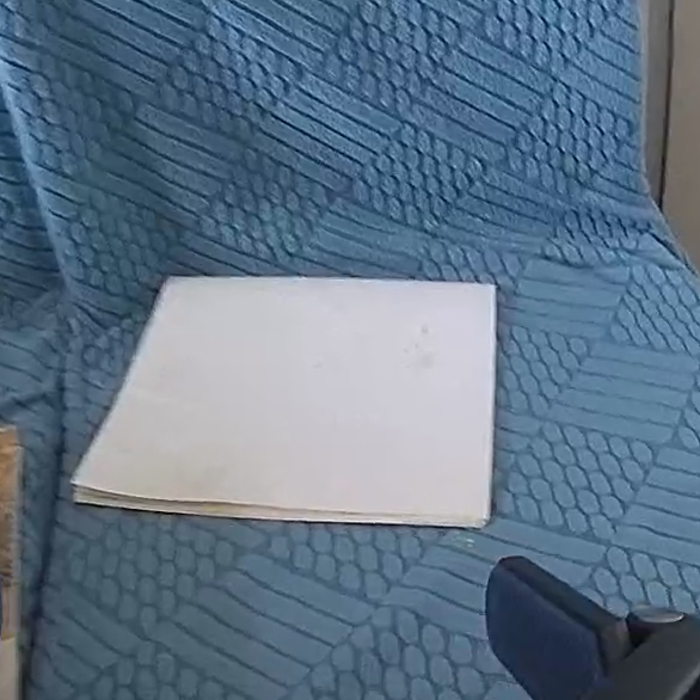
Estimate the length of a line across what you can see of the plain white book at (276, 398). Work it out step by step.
True size ≈ 19.5 cm
Edges: (118, 393), (493, 405)
Size in the image = sqrt((493 - 118)^2 + (405 - 393)^2) = 375 px
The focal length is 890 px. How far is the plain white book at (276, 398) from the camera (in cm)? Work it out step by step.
Depth = focal length * true size / size in the image = 890 * 19.5 / 375 = 46.3 cm
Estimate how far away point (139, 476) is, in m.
0.430
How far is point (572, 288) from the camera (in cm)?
47.5
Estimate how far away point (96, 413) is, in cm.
45.1
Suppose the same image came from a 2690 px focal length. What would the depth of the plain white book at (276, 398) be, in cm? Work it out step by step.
Depth = focal length * true size / size in the image = 2690 * 19.5 / 375 = 139.9 cm
